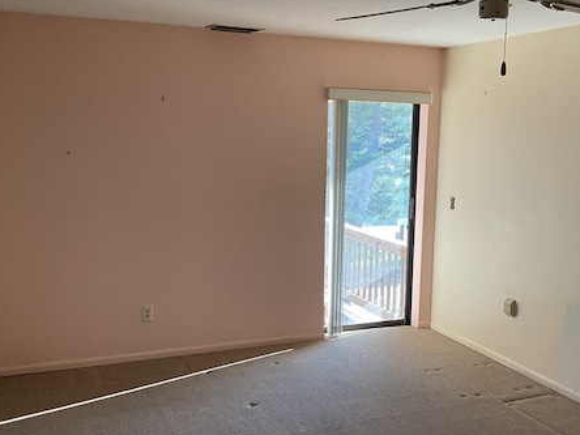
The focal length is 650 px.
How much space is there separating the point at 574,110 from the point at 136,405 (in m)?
3.04

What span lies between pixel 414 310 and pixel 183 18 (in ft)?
9.27

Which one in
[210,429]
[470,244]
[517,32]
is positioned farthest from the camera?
[470,244]

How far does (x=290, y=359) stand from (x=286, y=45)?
2146 millimetres

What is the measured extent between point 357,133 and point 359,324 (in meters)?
1.51

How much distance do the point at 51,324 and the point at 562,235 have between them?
3230 mm

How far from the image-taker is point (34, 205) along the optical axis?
407cm

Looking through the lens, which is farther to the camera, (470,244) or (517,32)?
(470,244)

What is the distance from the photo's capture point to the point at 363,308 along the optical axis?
5.39 meters

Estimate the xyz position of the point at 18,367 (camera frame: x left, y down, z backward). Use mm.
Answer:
(1688, 942, -4136)

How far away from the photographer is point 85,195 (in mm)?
4167

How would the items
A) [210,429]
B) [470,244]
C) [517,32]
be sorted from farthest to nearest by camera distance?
1. [470,244]
2. [517,32]
3. [210,429]

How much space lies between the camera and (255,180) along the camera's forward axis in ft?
14.9

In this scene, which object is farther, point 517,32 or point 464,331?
point 464,331

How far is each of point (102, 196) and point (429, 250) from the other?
2505 mm

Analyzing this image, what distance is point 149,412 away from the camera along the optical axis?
3562 mm

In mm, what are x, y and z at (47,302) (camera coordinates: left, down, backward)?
(1514, 536, -4161)

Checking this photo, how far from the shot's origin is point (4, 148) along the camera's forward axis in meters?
3.97

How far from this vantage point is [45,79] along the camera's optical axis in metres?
4.01

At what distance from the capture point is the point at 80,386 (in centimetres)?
395

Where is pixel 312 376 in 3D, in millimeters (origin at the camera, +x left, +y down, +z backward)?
(-145, 1015, -4077)

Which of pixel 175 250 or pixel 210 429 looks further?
pixel 175 250

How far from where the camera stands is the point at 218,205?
14.7ft
